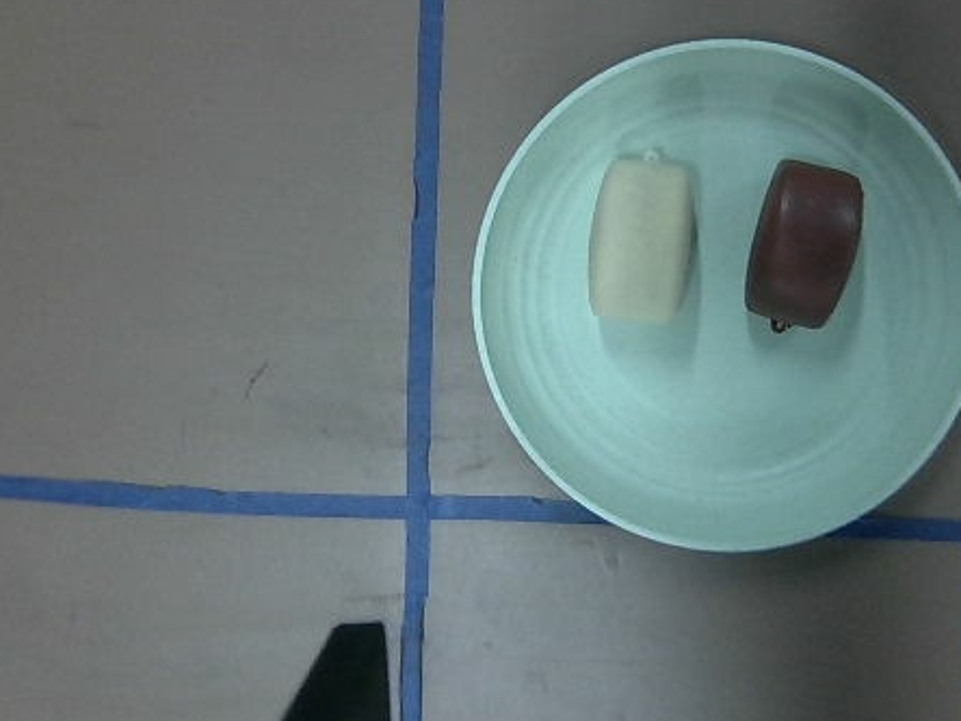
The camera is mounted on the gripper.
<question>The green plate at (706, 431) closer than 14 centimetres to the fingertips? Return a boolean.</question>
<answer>false</answer>
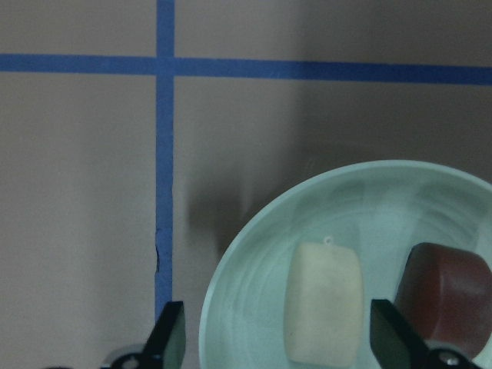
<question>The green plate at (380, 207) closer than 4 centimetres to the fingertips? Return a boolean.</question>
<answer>false</answer>
